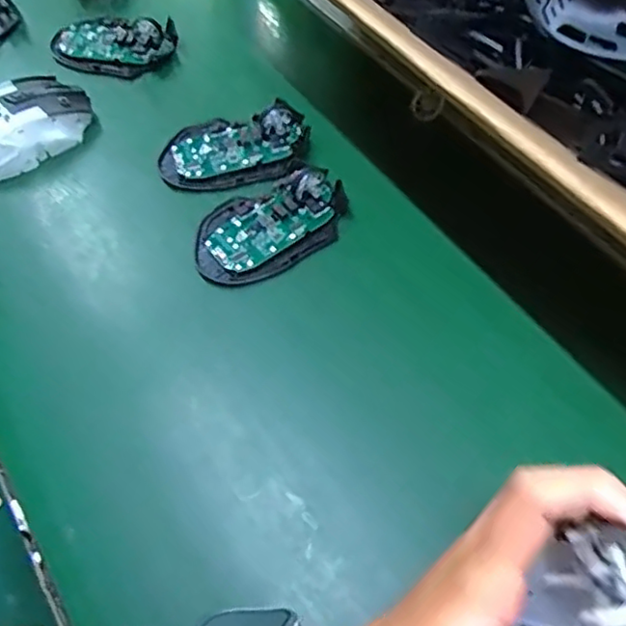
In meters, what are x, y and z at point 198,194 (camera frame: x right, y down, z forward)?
(-0.086, -0.089, 0.473)

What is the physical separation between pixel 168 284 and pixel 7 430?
17.1cm

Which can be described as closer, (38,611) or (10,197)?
(38,611)

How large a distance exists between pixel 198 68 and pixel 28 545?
0.42 meters

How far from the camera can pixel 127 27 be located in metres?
0.56

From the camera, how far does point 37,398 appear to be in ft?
1.54

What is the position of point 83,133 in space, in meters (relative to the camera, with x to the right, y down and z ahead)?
(-0.184, -0.144, 0.504)

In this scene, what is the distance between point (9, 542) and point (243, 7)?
1.937 feet

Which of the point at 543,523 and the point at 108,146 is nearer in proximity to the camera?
the point at 543,523

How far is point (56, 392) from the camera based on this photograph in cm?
47.0

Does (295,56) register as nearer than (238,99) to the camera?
No

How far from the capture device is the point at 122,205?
0.47 m

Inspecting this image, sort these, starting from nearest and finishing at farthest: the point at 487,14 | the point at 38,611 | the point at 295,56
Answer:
the point at 38,611 < the point at 487,14 < the point at 295,56

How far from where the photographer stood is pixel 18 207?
0.47m

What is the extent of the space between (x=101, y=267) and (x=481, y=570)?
32.5cm

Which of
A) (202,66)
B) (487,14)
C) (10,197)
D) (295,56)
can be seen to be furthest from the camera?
(295,56)

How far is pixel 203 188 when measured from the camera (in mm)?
475

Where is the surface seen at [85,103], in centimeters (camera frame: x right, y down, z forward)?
(-18.5, -17.0, 51.0)

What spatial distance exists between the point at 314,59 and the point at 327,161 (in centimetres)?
28.2

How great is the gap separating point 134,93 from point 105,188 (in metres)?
0.11

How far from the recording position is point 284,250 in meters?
0.44

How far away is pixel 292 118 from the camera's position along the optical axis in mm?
488

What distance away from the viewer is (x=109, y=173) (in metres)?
0.50
